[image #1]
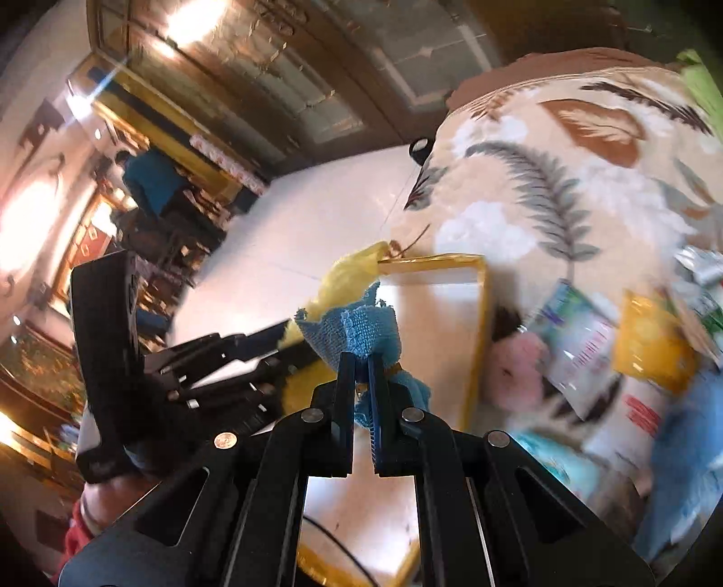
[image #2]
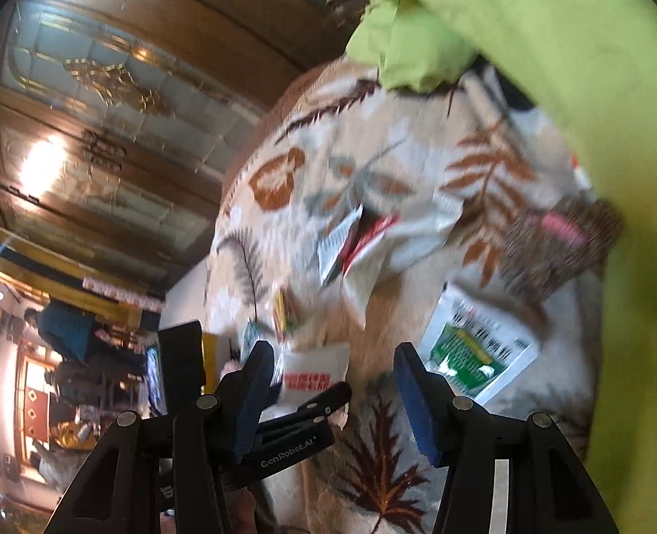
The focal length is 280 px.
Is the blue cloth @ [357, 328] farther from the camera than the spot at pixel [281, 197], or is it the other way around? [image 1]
spot at pixel [281, 197]
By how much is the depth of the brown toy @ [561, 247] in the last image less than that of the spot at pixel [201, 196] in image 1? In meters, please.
2.36
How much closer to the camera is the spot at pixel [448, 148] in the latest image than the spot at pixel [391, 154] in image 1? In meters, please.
1.04
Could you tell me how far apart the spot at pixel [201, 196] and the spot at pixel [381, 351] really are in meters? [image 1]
3.08
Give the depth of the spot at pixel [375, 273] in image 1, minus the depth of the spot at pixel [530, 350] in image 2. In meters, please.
0.13
